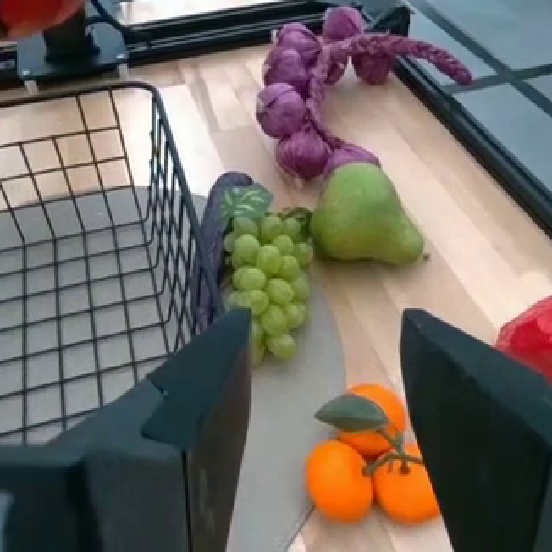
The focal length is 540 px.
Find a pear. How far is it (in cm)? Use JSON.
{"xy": [363, 219], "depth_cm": 41.5}
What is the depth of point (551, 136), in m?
2.083
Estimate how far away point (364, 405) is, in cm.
32.2
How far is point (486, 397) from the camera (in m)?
0.070
